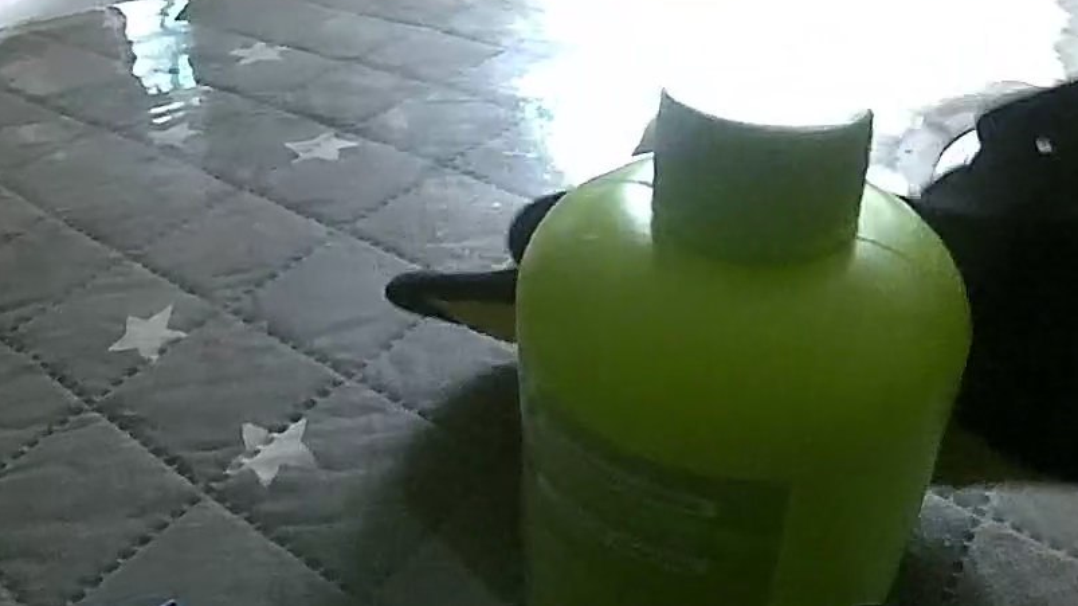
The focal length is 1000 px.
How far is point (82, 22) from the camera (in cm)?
48.9
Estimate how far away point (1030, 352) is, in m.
0.141
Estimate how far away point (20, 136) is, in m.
0.379
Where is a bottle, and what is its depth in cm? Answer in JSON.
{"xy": [740, 333], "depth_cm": 11.3}
